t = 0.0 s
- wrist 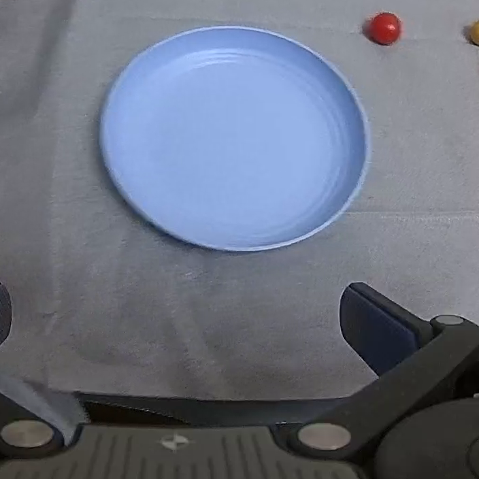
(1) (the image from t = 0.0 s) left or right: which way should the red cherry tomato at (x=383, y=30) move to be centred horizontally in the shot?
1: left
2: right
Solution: 1
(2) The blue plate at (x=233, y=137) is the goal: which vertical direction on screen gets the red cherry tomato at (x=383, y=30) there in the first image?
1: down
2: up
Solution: 1
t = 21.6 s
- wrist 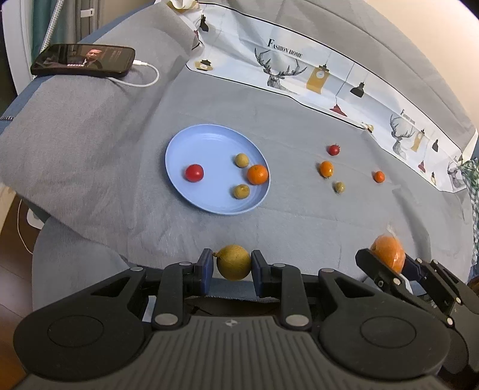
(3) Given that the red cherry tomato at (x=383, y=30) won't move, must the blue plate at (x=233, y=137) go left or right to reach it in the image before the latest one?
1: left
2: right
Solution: 2
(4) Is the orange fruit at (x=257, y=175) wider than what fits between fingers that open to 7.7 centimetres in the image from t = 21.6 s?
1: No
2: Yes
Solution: 1
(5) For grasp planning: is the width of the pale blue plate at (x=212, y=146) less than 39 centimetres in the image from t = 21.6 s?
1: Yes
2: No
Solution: 1
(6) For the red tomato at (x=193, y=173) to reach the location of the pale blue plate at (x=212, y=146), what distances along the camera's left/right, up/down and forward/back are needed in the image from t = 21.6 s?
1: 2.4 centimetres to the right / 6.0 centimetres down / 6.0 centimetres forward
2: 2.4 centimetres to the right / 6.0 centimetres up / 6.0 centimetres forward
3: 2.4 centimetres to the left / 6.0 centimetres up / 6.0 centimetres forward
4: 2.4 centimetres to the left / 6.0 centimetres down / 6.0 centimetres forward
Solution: 2
